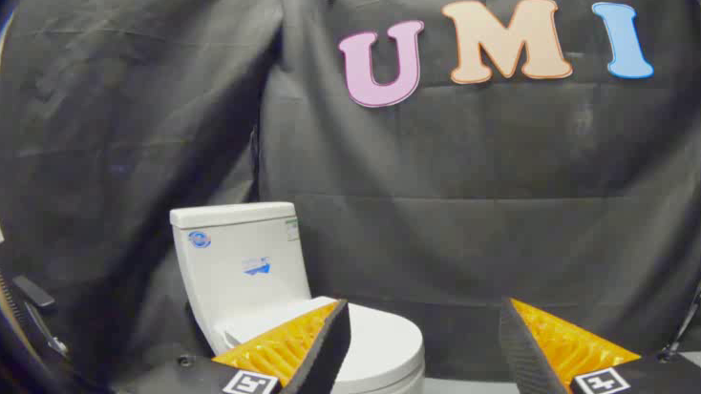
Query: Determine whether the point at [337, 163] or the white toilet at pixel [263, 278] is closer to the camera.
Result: the white toilet at pixel [263, 278]
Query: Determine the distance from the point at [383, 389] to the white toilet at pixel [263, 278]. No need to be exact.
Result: 435 mm
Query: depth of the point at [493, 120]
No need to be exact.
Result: 734 mm
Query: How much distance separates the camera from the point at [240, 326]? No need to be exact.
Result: 626 mm
